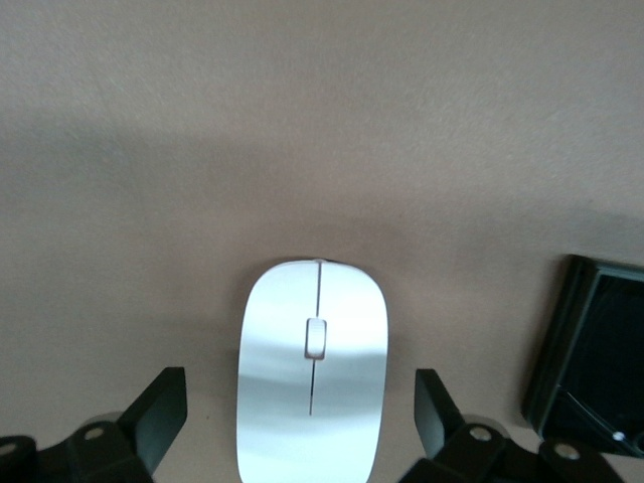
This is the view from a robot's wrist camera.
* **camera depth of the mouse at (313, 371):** 141 millimetres
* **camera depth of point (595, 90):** 145 millimetres
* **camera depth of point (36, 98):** 140 millimetres
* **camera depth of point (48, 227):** 151 millimetres
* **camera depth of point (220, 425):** 174 millimetres
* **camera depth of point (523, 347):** 168 millimetres
